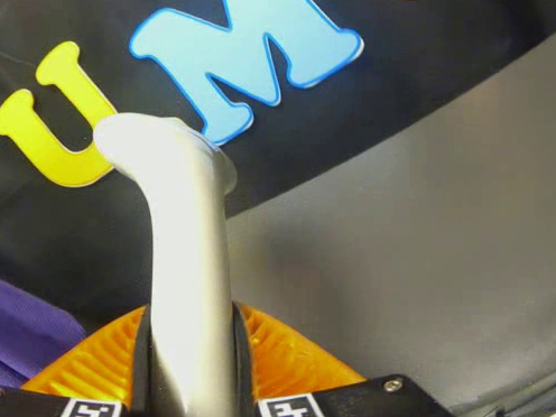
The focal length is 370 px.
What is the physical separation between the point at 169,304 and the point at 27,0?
0.810m

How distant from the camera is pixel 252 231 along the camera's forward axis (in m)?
0.415

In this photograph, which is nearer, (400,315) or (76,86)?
(400,315)

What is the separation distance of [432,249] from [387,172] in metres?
0.123

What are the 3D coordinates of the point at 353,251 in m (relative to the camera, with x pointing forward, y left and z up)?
(0.307, -0.065, -0.043)

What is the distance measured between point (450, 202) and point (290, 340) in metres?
0.220

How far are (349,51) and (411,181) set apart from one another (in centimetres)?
37.7

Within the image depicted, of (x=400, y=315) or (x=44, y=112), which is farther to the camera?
(x=44, y=112)

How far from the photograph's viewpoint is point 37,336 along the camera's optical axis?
0.885 ft

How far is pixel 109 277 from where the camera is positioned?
2.932 feet

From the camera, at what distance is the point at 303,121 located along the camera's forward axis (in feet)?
2.170

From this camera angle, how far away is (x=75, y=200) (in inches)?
30.48

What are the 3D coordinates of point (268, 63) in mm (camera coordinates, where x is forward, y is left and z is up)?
(601, 8, 290)

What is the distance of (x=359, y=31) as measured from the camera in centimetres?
56.0

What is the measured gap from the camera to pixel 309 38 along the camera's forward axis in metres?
0.572

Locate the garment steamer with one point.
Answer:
(187, 270)

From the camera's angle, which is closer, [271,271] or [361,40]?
[271,271]

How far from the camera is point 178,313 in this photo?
4.54 inches
